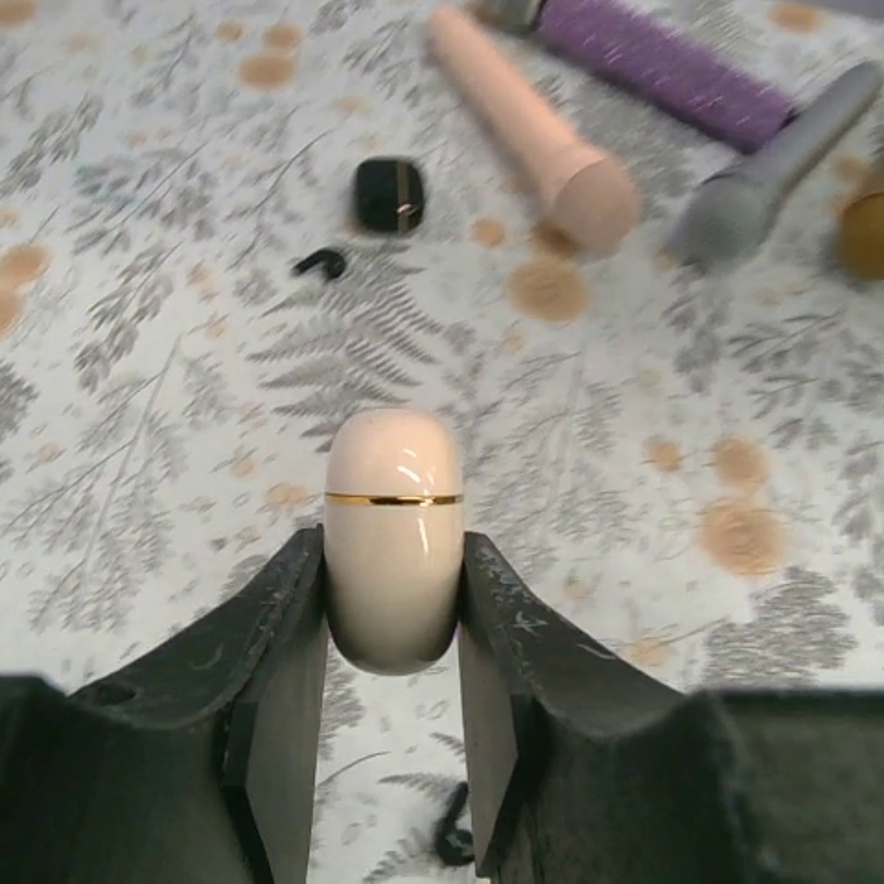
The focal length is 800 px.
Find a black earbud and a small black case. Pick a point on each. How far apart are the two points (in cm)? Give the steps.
Black earbud: pixel (326, 256), depth ≈ 45.0 cm
Small black case: pixel (391, 194), depth ≈ 46.2 cm
Difference in the image plane ≈ 5.4 cm
Depth difference = 46.2 - 45.0 = 1.2 cm
Distance = √(difference in the image plane² + depth difference²) = √(5.4² + 1.2²) = 5.5 cm
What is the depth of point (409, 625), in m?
0.118
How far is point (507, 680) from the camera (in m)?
0.080
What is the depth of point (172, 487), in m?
0.381
